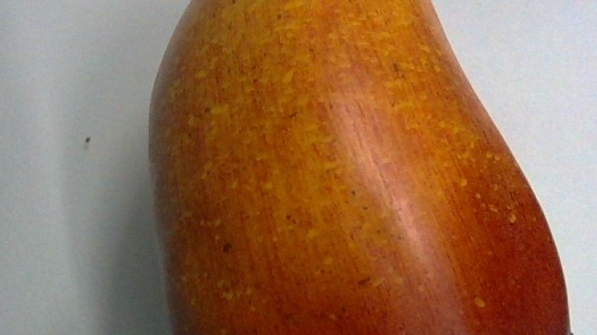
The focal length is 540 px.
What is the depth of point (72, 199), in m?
0.12
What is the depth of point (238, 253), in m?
0.06
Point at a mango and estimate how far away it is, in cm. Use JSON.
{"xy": [369, 303], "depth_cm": 6.1}
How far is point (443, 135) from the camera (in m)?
0.07
